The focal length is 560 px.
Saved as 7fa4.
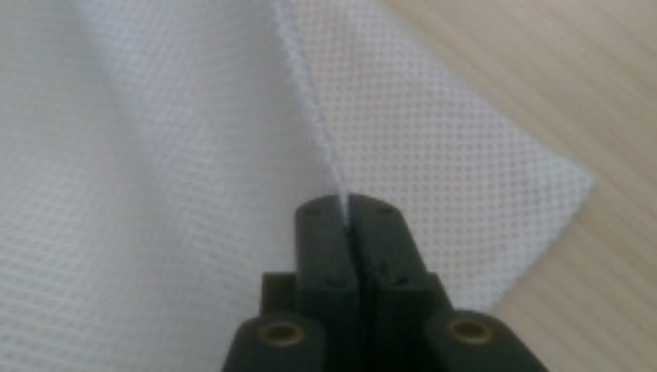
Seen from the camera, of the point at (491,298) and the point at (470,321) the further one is the point at (491,298).
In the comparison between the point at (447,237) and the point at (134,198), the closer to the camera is the point at (134,198).
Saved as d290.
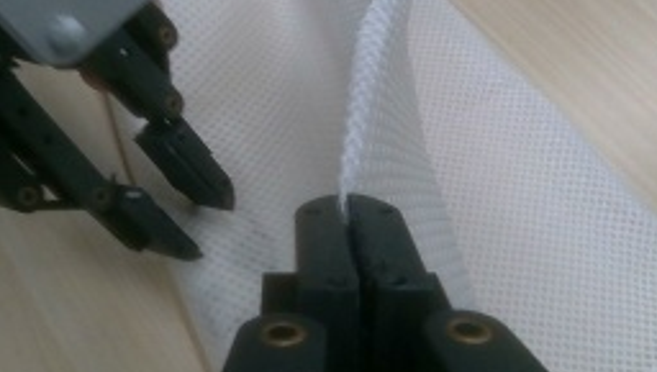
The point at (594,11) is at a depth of 347 mm.
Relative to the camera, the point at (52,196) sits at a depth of 174 mm.
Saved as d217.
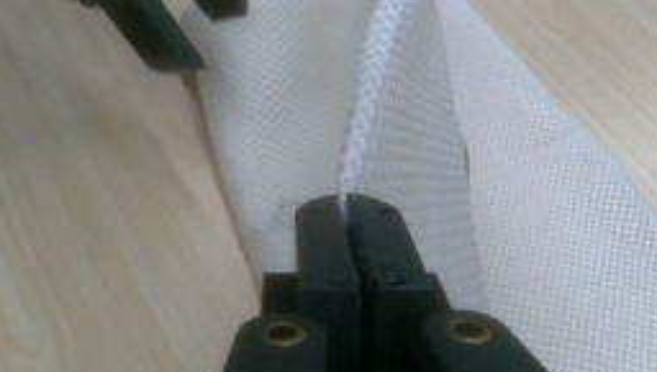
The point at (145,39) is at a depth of 220 mm.
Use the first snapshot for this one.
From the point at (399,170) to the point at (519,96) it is 62 mm.
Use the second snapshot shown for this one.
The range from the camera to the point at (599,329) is 243 mm.
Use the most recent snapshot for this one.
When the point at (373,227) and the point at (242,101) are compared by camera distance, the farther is the point at (242,101).
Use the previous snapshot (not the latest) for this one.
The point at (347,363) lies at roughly 78 mm from the camera.
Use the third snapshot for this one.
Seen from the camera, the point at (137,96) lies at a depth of 283 mm.
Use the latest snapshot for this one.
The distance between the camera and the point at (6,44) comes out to 283 mm.
